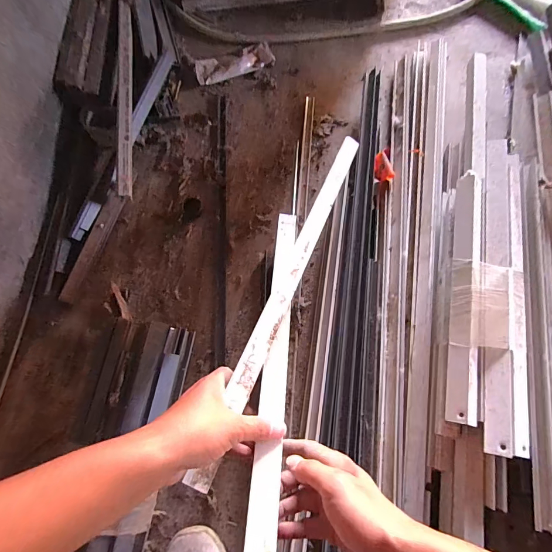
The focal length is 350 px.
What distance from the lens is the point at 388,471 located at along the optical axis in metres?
0.49

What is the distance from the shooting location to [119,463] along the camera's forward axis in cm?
26.2

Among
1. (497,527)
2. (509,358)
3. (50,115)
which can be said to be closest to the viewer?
(509,358)

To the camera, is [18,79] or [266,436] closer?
[266,436]

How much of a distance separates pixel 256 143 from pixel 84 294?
1.516ft

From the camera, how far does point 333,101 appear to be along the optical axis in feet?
2.65

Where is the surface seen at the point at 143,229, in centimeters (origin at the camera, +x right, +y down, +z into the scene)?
(-26.1, -9.2, 69.5)

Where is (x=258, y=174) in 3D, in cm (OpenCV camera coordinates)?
(-3.6, -21.1, 73.3)

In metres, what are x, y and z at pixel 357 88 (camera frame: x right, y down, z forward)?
(0.189, -0.437, 0.819)

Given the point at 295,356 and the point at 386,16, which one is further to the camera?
the point at 386,16

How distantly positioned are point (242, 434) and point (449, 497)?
1.085 feet

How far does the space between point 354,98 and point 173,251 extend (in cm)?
53.6

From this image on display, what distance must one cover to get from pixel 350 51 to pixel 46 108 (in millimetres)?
696

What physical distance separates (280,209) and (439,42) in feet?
1.94

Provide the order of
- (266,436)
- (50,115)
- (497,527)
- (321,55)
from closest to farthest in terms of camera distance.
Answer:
(266,436) < (497,527) < (50,115) < (321,55)

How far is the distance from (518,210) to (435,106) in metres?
0.35

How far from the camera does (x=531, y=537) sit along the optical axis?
48.6 cm

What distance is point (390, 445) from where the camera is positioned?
1.664ft

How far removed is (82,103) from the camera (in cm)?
74.6

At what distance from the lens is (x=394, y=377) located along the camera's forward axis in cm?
54.1

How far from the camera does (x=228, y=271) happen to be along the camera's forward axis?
2.139 feet

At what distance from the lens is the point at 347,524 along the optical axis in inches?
11.34

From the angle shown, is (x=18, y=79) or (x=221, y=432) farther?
(x=18, y=79)
